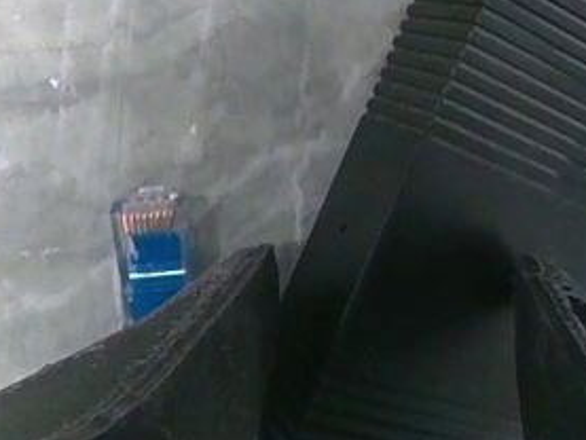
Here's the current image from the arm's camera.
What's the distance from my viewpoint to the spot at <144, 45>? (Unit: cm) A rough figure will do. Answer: About 15 centimeters.
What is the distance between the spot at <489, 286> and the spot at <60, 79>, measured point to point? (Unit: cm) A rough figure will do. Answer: About 8 centimeters.
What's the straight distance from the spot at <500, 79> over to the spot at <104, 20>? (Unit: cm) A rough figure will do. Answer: About 6 centimeters.
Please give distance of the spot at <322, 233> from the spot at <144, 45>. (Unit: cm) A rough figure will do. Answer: About 4 centimeters.
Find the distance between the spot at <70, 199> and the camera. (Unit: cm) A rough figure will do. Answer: About 16 centimeters.
